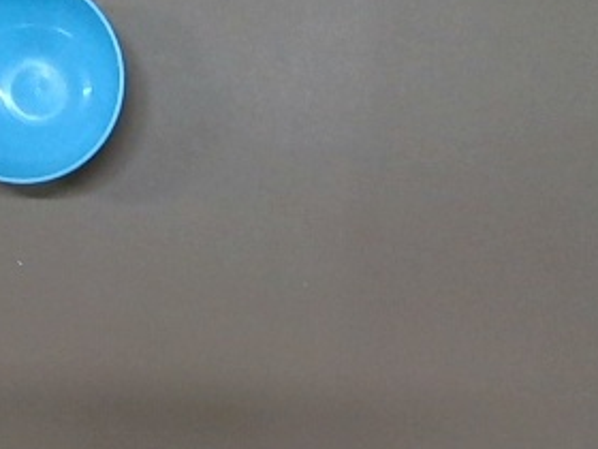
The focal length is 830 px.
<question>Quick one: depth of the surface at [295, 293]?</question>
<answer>60.1 centimetres</answer>
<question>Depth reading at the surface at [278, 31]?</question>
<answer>59.4 centimetres</answer>
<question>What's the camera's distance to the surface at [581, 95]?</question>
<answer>61.3 centimetres</answer>
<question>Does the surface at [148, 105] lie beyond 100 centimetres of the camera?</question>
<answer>no</answer>
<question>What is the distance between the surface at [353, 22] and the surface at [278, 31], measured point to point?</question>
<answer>5.2 centimetres</answer>
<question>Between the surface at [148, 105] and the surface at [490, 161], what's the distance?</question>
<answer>24.6 centimetres</answer>
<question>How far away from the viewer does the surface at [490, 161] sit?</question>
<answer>61.0 centimetres</answer>
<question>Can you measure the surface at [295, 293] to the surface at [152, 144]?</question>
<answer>14.8 centimetres</answer>
